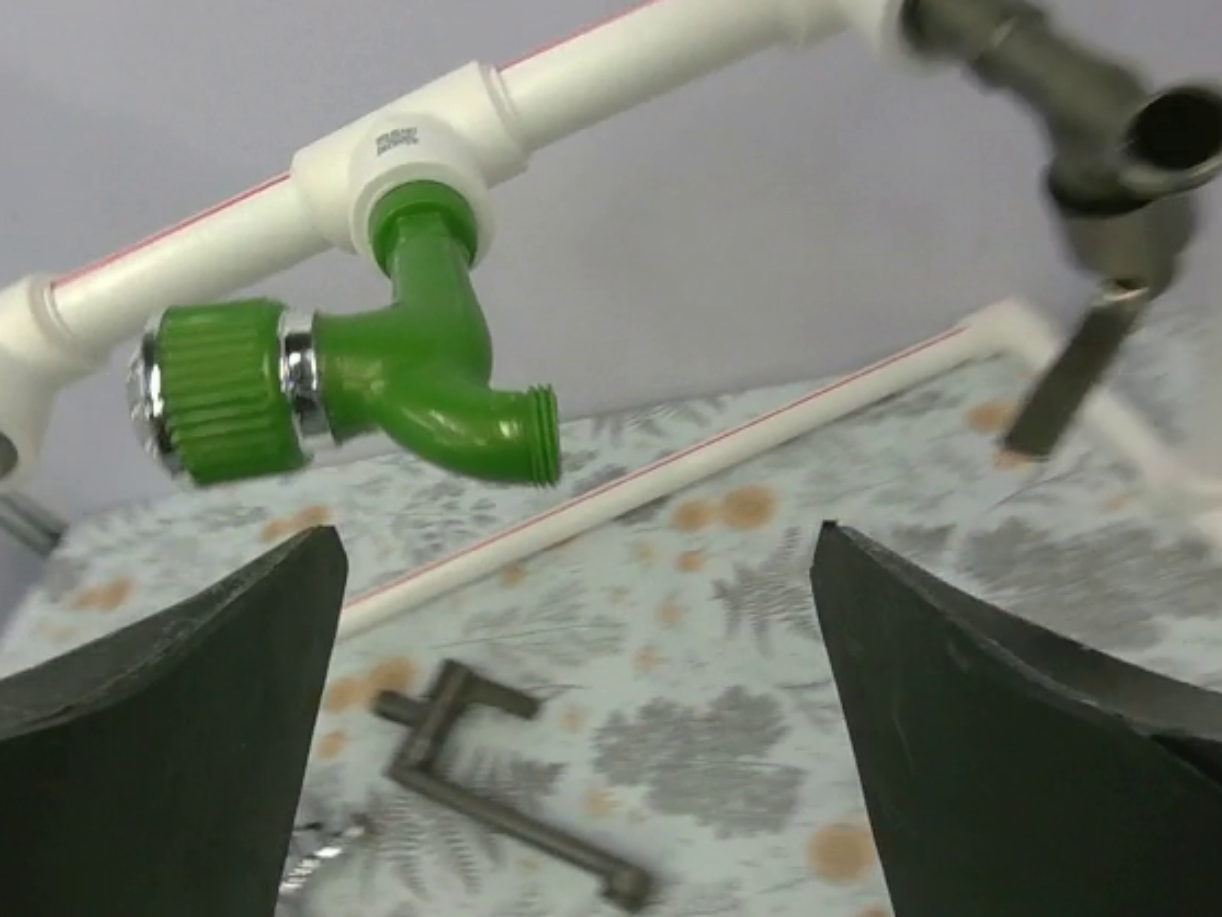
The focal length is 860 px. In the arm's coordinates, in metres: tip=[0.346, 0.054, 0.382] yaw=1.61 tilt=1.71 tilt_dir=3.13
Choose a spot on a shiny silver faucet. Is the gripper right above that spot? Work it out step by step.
Shiny silver faucet: pixel (1135, 148)
Where the gripper would land: below the image
Gap right in the image: about 0.114 m
Gap up in the image: about 0.056 m
Image right, in the arm's axes = (cos(yaw), sin(yaw)) = (cos(1.61), sin(1.61)) = (-0.039, 0.999)
Image up, in the arm's axes = (-sin(yaw), cos(yaw)) = (-0.999, -0.039)
Move = gap right * image right + gap up * image up = 0.114 * (-0.039, 0.999) + 0.056 * (-0.999, -0.039) = (-0.060, 0.112) m
Goal = tip + move = (0.346, 0.054) + (-0.060, 0.112) = (0.286, 0.166) m
Distance to move = sqrt((-0.060)^2 + 0.112^2) = 0.127 m
Lined up (within 0.02 m)? 0.127 >= 0.02, so no
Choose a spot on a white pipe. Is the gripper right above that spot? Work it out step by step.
White pipe: pixel (253, 235)
Where the gripper would land: below the image
Gap right in the image: about -0.092 m
Gap up in the image: about 0.129 m
Image right, in the arm's axes = (cos(yaw), sin(yaw)) = (cos(1.61), sin(1.61)) = (-0.039, 0.999)
Image up, in the arm's axes = (-sin(yaw), cos(yaw)) = (-0.999, -0.039)
Move = gap right * image right + gap up * image up = -0.092 * (-0.039, 0.999) + 0.129 * (-0.999, -0.039) = (-0.125, -0.097) m
Goal = tip + move = (0.346, 0.054) + (-0.125, -0.097) = (0.221, -0.043) m
Distance to move = sqrt((-0.125)^2 + (-0.097)^2) = 0.158 m
Lined up (within 0.02 m)? 0.158 >= 0.02, so no
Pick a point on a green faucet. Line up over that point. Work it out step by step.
Green faucet: pixel (244, 380)
Where the gripper would land: below the image
Gap right in the image: about -0.057 m
Gap up in the image: about 0.033 m
Image right, in the arm's axes = (cos(yaw), sin(yaw)) = (cos(1.61), sin(1.61)) = (-0.039, 0.999)
Image up, in the arm's axes = (-sin(yaw), cos(yaw)) = (-0.999, -0.039)
Move = gap right * image right + gap up * image up = -0.057 * (-0.039, 0.999) + 0.033 * (-0.999, -0.039) = (-0.031, -0.058) m
Goal = tip + move = (0.346, 0.054) + (-0.031, -0.058) = (0.315, -0.004) m
Distance to move = sqrt((-0.031)^2 + (-0.058)^2) = 0.066 m
Lined up before the move (within 0.02 m)? 0.066 >= 0.02, so no
